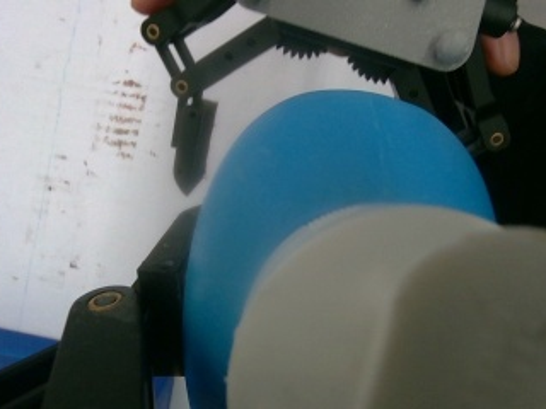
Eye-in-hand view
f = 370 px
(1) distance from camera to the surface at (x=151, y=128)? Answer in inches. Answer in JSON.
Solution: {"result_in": 13.7}
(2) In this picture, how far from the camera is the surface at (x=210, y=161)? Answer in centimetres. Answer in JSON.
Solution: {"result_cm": 34.9}
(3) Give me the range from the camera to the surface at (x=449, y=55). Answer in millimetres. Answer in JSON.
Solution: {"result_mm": 126}
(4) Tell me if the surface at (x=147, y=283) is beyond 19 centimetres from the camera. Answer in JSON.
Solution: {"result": false}
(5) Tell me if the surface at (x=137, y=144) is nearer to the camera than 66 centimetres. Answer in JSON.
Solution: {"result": true}
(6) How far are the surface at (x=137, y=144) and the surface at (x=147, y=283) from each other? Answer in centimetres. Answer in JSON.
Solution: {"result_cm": 29.2}
